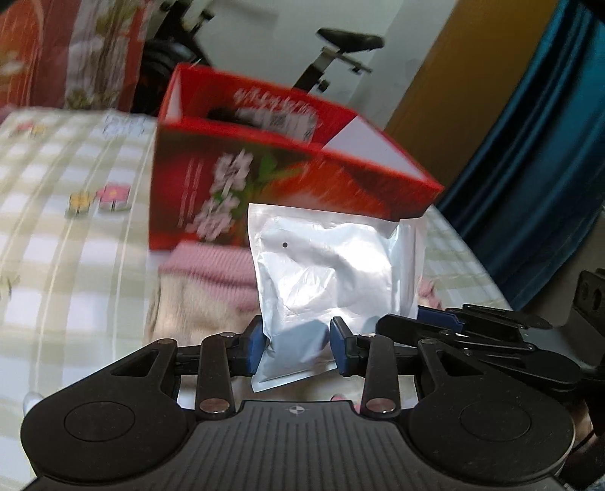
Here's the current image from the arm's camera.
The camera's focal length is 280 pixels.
Question: Please compare point x=213, y=259 and point x=224, y=135 and say which is nearer to the camera.
Answer: point x=224, y=135

Question: Need the closer of point x=276, y=428 and point x=309, y=320 to the camera.
Answer: point x=276, y=428

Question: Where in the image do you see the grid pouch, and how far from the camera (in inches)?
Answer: I don't see any grid pouch in this image.

Question: At which pixel can you see the silver foil pouch, and how far away, in inches?
Answer: x=329, y=272, 6.4 inches

